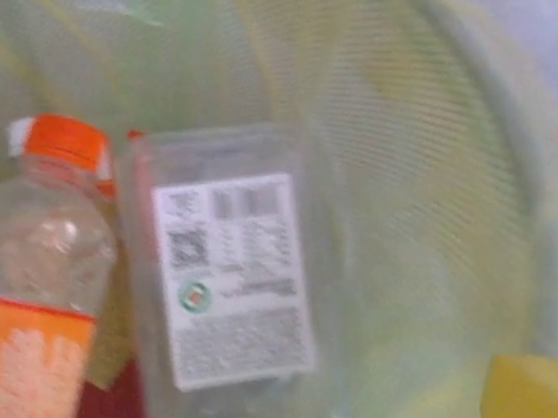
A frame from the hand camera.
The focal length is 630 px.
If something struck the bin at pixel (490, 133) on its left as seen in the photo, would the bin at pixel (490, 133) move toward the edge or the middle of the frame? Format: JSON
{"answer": "the edge"}
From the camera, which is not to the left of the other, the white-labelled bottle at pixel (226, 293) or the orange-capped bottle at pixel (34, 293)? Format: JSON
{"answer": "the white-labelled bottle"}
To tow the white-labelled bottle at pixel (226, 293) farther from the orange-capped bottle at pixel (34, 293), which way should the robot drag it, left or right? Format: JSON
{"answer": "right"}
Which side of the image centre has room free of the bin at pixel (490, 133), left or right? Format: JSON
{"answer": "left"}
